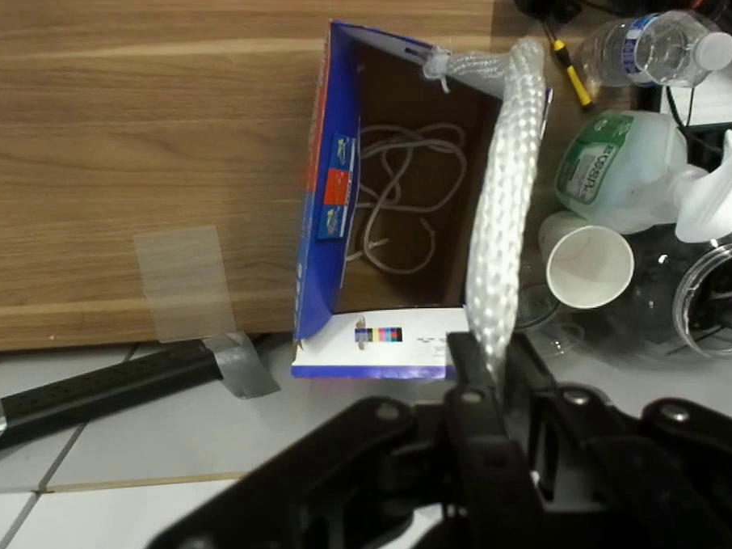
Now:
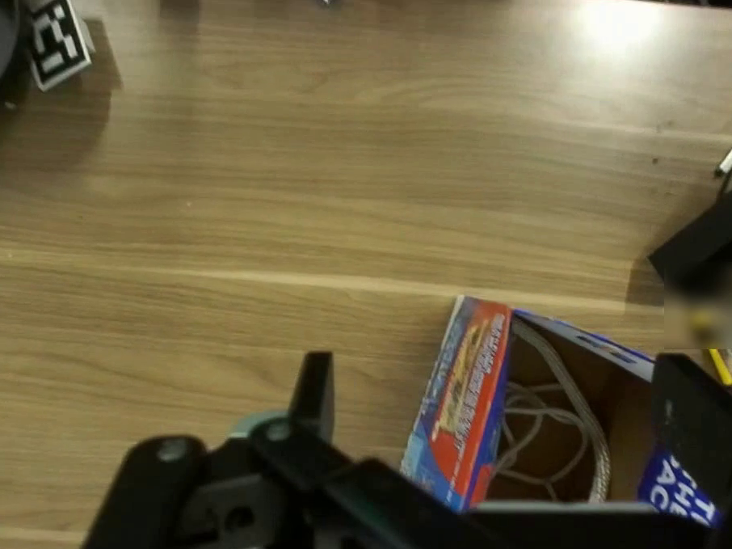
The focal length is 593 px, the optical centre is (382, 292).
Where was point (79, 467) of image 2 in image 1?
[22, 250]
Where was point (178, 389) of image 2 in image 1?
[91, 169]
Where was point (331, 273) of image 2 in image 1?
[209, 39]
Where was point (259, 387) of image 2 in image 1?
[167, 159]
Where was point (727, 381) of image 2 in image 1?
[585, 101]
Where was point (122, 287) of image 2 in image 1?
[11, 77]
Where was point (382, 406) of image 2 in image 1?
[281, 163]
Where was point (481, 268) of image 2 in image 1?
[351, 18]
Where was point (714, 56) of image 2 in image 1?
out of view
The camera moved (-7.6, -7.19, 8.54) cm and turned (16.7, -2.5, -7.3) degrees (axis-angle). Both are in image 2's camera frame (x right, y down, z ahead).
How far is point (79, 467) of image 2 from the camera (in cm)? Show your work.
Same point in image 1: (22, 250)
Lens distortion: small
Without the rotation = (22, 250) rotated by (-16.7, 2.5, 7.3) degrees = (50, 380)
Shift in y = 380 − 467 = -87 px
Pixels from centre = 380 − 292 = 88 px
Depth = (focal length × move down − pixels from centre × move ahead) / shift = (593 × (-7.19) − 88 × 8.54) / (-87) = (-4263.67 − 751.52) / (-87) = -5015.19 / (-87) = 57.6 cm
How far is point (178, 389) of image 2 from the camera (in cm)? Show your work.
Same point in image 1: (91, 169)
Lens distortion: small
Without the rotation = (91, 169) rotated by (-16.7, 2.5, 7.3) degrees = (136, 311)
Shift in y = 311 − 389 = -78 px
Pixels from centre = 311 − 292 = 19 px
Depth = (focal length × move down − pixels from centre × move ahead) / shift = (593 × (-7.19) − 19 × 8.54) / (-78) = (-4263.67 − 162.26) / (-78) = -4425.93 / (-78) = 56.7 cm
